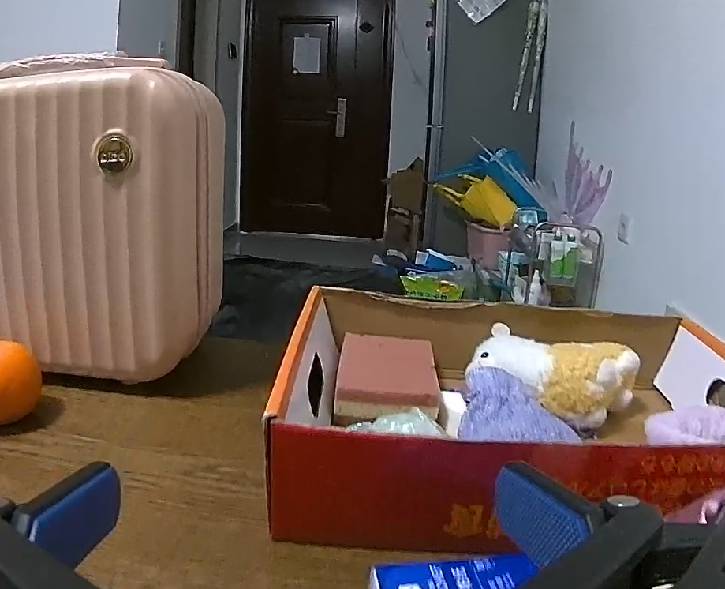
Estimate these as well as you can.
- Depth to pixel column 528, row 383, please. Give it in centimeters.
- Around 41 centimeters.
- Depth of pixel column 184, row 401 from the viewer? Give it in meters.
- Around 0.41 meters.
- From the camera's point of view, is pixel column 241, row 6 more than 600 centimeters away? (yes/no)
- No.
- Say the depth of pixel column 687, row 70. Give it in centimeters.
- Around 130 centimeters.
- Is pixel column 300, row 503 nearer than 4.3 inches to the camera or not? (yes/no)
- No.
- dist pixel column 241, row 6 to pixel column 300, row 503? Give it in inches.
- Around 186 inches.
